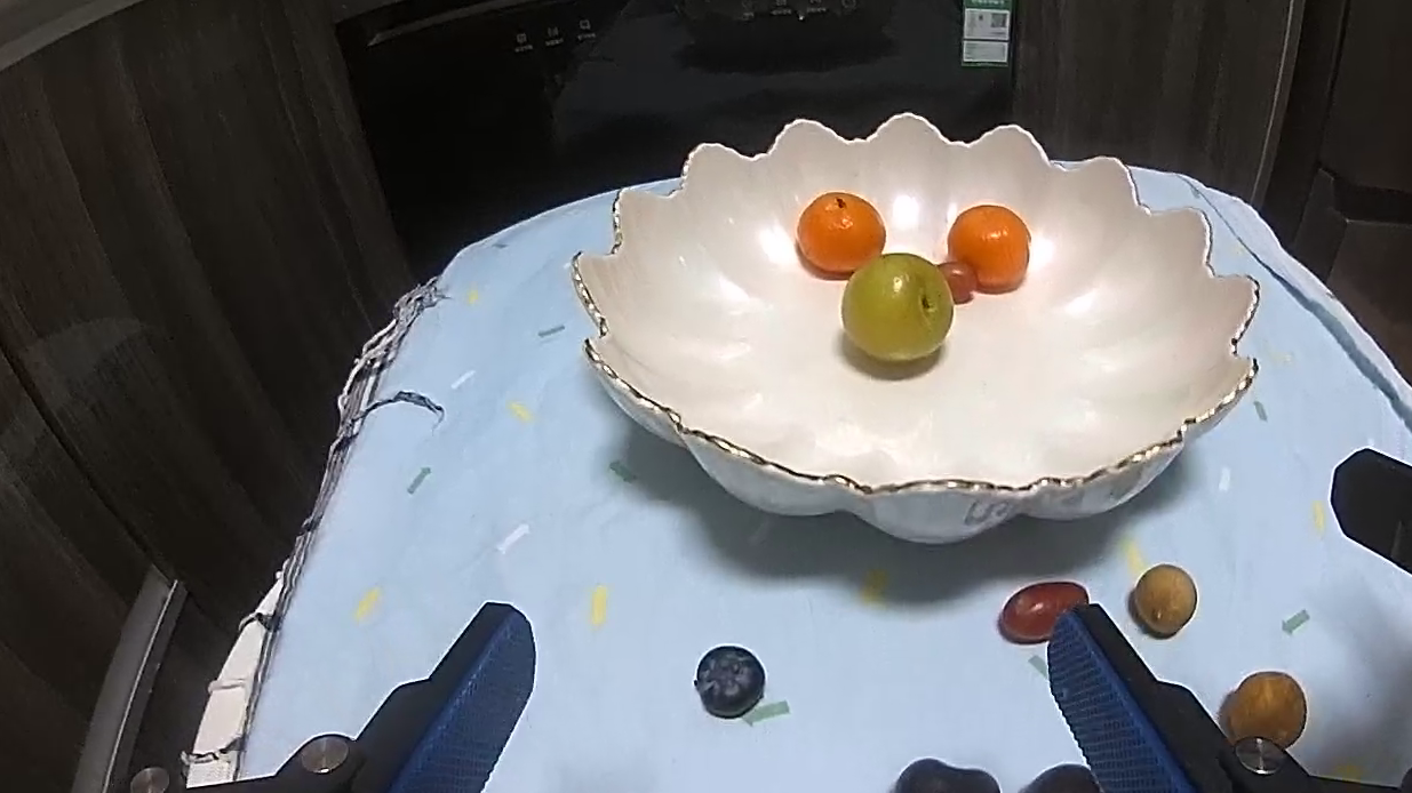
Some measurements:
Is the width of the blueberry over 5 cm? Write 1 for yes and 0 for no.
0
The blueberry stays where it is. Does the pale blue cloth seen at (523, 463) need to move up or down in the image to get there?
down
